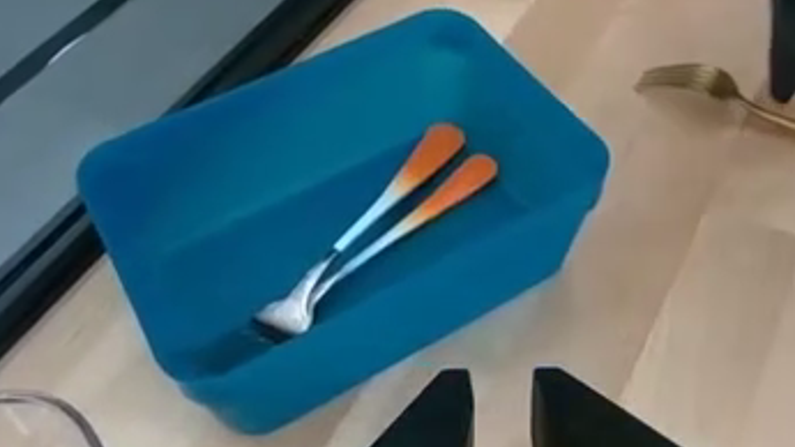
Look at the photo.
- Scanning the photo from top to bottom, which of the gold utensil @ (694, 77) or the orange-handled fork @ (286, 309) would you reach last?
a: the orange-handled fork
b: the gold utensil
- a
- If someone blew on the gold utensil @ (694, 77) from the side facing the middle of the photo, which way would it drift in the image, left or right?
a: left
b: right
- b
- If this image were mirrored top-to-bottom, would the orange-handled fork @ (286, 309) then be to the left or right of the gold utensil @ (694, 77)?
a: right
b: left
- b
